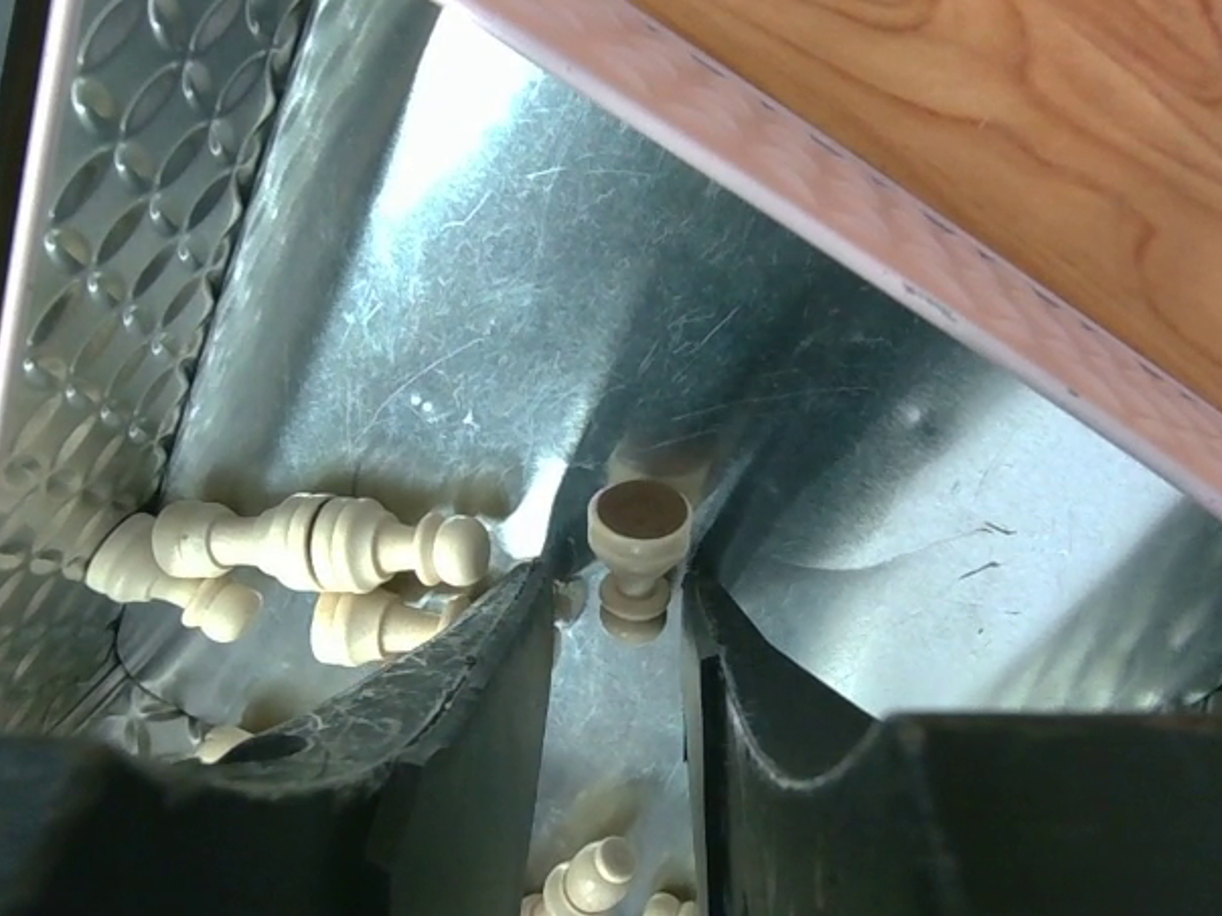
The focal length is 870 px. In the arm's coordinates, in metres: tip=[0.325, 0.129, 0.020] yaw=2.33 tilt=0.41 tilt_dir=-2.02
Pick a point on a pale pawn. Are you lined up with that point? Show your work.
Pale pawn: pixel (217, 602)
Going straight down, the gripper lands at: (613, 586)
Error right in the picture ≈ -0.072 m
Error up in the picture ≈ -0.006 m
Picture right, in the arm's axes = (cos(yaw), sin(yaw)) = (cos(2.33), sin(2.33)) = (-0.688, 0.725)
Picture up, in the arm's axes = (-sin(yaw), cos(yaw)) = (-0.725, -0.688)
Move = error right * picture right + error up * picture up = -0.072 * (-0.688, 0.725) + (-0.006) * (-0.725, -0.688) = (0.054, -0.048) m
New position = tip + move = (0.325, 0.129) + (0.054, -0.048) = (0.379, 0.081) m
Distance to move = sqrt(0.054^2 + (-0.048)^2) = 0.072 m
Lined up (within 0.02 m)? 0.072 >= 0.02, so no
